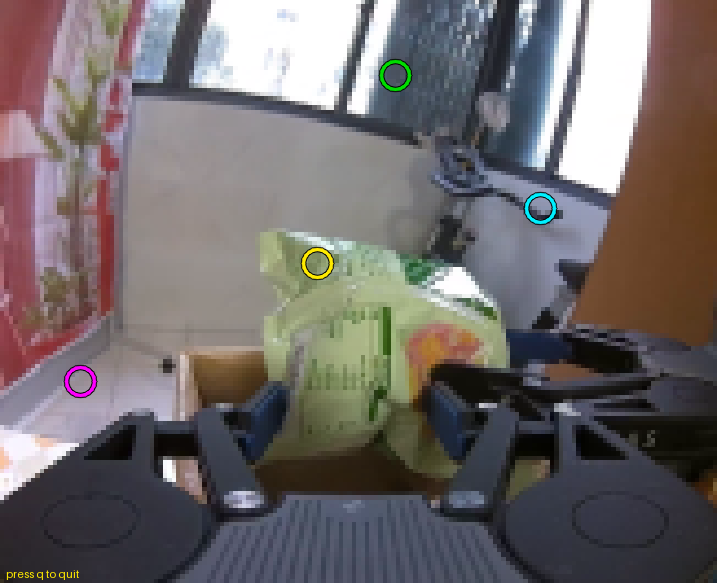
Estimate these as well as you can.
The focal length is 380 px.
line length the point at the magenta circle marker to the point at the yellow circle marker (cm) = 132
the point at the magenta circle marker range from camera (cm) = 101
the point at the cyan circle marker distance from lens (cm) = 124
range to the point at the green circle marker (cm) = 154
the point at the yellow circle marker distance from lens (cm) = 15
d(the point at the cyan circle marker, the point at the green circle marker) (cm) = 91
